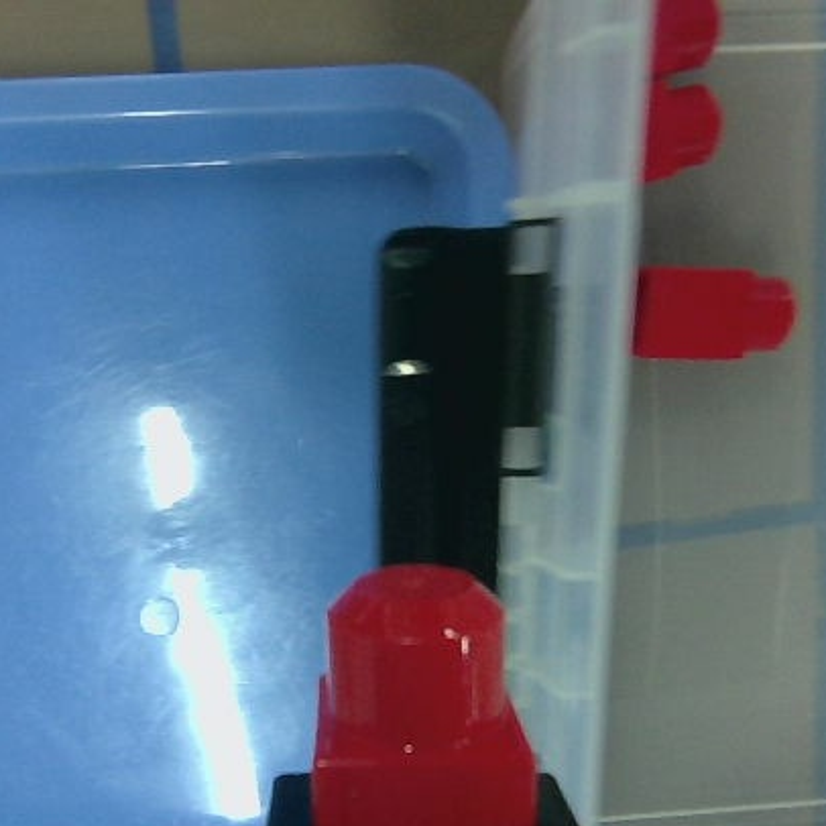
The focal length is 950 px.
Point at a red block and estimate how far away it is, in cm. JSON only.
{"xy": [416, 772], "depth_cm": 12.8}
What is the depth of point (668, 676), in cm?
40.3
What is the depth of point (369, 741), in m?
0.13
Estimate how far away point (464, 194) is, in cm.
33.6
